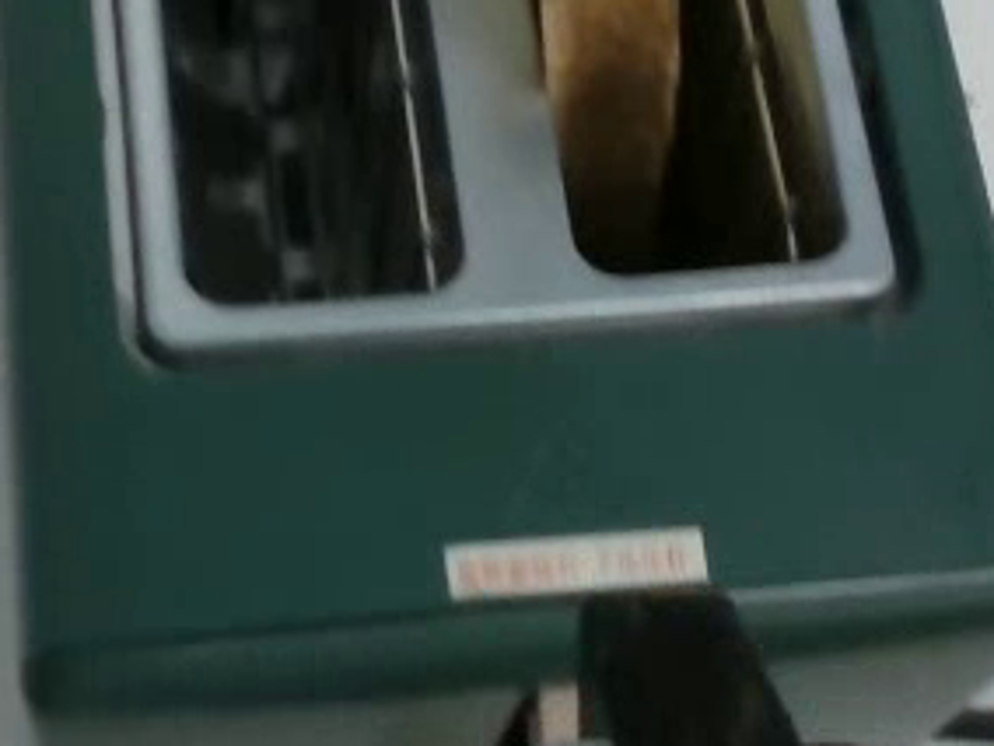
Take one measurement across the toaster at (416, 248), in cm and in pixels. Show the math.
True span ≈ 12.1 cm
Edge pixels: (7, 272), (989, 216)
Apparent span = √((989 - 7)² + (272 - 216)²) = 984 px
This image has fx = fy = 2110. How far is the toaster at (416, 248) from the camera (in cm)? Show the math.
Distance = focal length × true span / apparent span = 2110 × 12.1 / 984 = 25.9 cm
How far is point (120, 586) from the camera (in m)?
0.24
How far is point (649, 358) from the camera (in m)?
0.25
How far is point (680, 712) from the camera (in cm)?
17.2
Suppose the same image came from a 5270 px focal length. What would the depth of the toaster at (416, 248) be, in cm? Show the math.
Distance = focal length × true span / apparent span = 5270 × 12.1 / 984 = 64.8 cm
